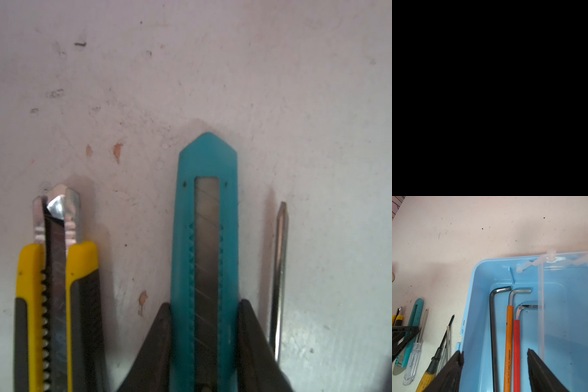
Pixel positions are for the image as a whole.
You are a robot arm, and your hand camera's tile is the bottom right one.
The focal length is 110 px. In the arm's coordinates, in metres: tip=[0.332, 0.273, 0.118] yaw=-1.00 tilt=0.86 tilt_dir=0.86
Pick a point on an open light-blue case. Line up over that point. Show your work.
Open light-blue case: at (471, 297)
Where the gripper would land: (509, 346)
Offset right in the image ≈ -0.044 m
Offset up in the image ≈ 0.065 m
Image right, in the arm's axes = (cos(yaw), sin(yaw)) = (cos(-1.00), sin(-1.00)) = (0.540, -0.841)
Image up, in the arm's axes = (-sin(yaw), cos(yaw)) = (0.841, 0.540)
Move = offset right × image right + offset up × image up = -0.044 × (0.540, -0.841) + 0.065 × (0.841, 0.540) = (0.031, 0.072) m
Target = tip + move = (0.332, 0.273) + (0.031, 0.072) = (0.363, 0.345) m
Distance to move = √(0.031² + 0.072²) = 0.078 m
Lined up before the move (within 0.02 m)? 0.078 ≥ 0.02, so no
